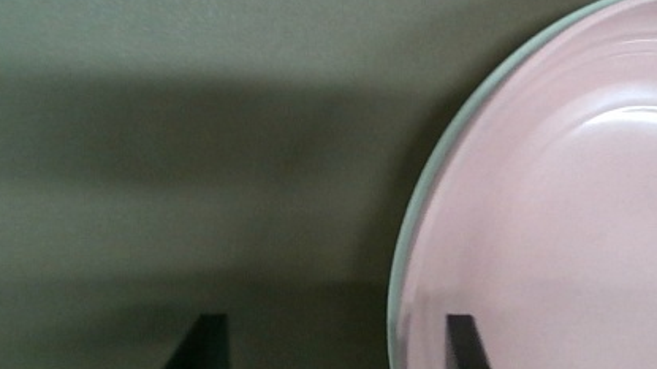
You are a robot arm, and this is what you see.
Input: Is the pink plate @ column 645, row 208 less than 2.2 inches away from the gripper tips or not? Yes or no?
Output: No.
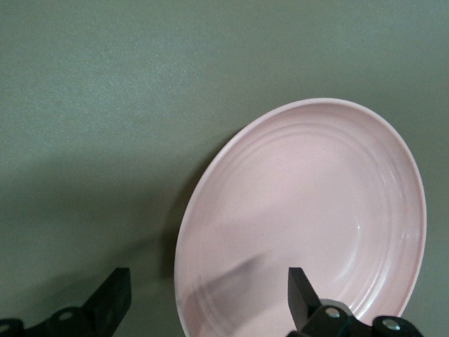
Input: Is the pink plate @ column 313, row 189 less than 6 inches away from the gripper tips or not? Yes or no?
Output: Yes.
